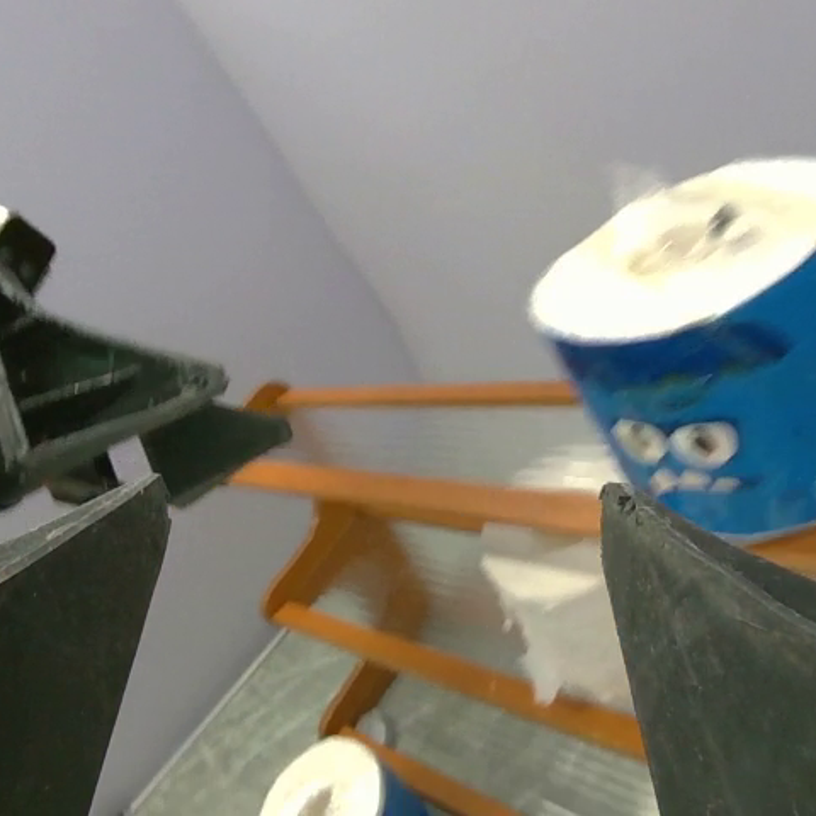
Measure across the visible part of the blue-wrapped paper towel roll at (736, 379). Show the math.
Actual size ≈ 13.9 cm
Edge pixels: (667, 189), (791, 529)
Apparent size = sqrt((791 - 667)^2 + (529 - 189)^2) = 362 px
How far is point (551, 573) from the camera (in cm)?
37.3
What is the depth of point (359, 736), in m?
0.662
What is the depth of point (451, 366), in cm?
97.5
